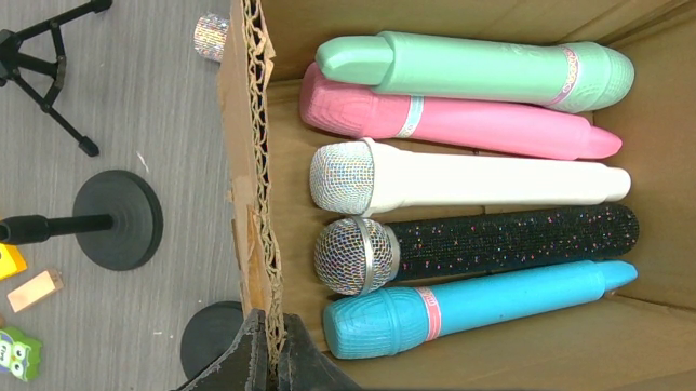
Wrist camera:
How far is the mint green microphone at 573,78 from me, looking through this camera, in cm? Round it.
30 cm.

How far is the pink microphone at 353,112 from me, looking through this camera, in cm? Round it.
28 cm.

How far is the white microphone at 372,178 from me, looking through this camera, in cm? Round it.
28 cm.

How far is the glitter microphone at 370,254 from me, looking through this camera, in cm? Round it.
28 cm.

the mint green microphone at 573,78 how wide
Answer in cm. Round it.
3 cm.

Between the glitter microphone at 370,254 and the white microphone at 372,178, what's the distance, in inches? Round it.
2 in.

